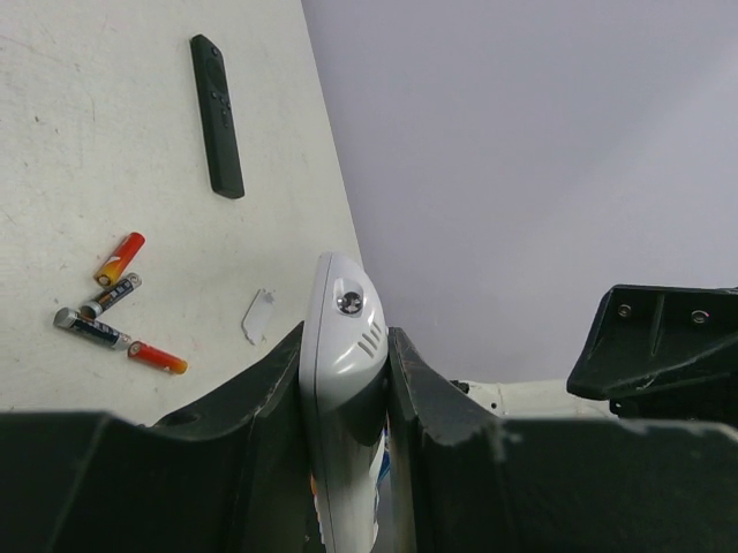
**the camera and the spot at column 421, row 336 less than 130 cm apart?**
Yes.

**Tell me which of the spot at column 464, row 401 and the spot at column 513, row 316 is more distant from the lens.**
The spot at column 513, row 316.

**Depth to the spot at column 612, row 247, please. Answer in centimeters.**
75.6 cm.

